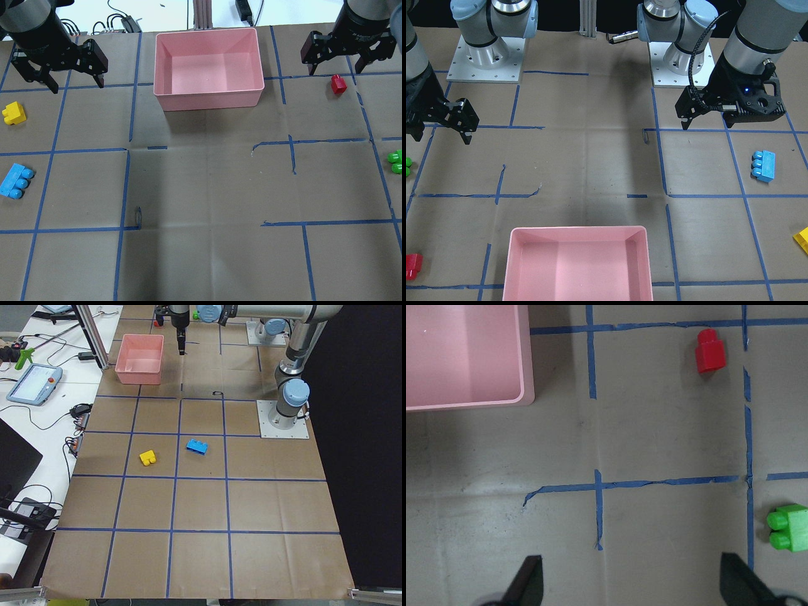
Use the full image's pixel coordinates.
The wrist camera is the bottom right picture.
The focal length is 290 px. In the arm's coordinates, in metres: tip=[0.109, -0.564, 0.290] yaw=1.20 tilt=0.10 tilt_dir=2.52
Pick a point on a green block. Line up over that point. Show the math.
Green block: at (787, 527)
Where the gripper would land: (612, 492)
Gap right in the image ≈ 0.263 m
Gap up in the image ≈ -0.053 m
Image right, in the arm's axes = (cos(yaw), sin(yaw)) = (cos(1.20), sin(1.20)) = (0.362, 0.932)
Image up, in the arm's axes = (-sin(yaw), cos(yaw)) = (-0.932, 0.362)
Move = gap right × image right + gap up × image up = 0.263 × (0.362, 0.932) + (-0.053) × (-0.932, 0.362) = (0.145, 0.226) m
Goal = tip + move = (0.109, -0.564) + (0.145, 0.226) = (0.254, -0.338) m
Distance to move = √(0.145² + 0.226²) = 0.269 m
Lined up before the move (within 0.02 m)? 0.269 ≥ 0.02, so no
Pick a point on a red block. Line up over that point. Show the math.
Red block: at (709, 351)
Where the gripper would land: (612, 492)
Gap right in the image ≈ 0.139 m
Gap up in the image ≈ 0.205 m
Image right, in the arm's axes = (cos(yaw), sin(yaw)) = (cos(1.20), sin(1.20)) = (0.362, 0.932)
Image up, in the arm's axes = (-sin(yaw), cos(yaw)) = (-0.932, 0.362)
Move = gap right × image right + gap up × image up = 0.139 × (0.362, 0.932) + 0.205 × (-0.932, 0.362) = (-0.141, 0.204) m
Goal = tip + move = (0.109, -0.564) + (-0.141, 0.204) = (-0.032, -0.360) m
Distance to move = √((-0.141)² + 0.204²) = 0.248 m
Lined up before the move (within 0.02 m)? 0.248 ≥ 0.02, so no
